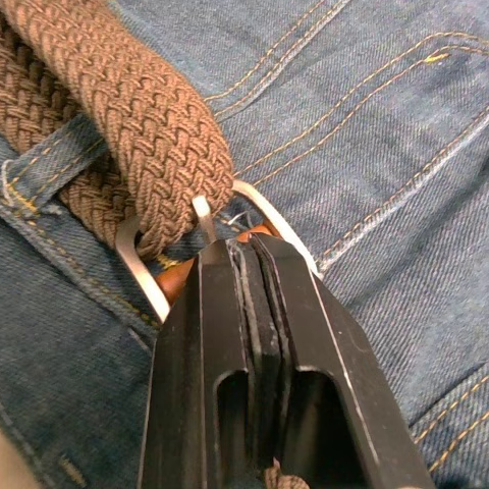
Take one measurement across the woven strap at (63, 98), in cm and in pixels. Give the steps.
Actual size ≈ 4.5 cm
Edges: (12, 145), (132, 36)
Apparent size = √((132 - 12)² + (145 - 36)²) = 162 px
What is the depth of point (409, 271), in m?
0.108
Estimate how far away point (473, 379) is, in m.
0.096
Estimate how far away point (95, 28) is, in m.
0.108
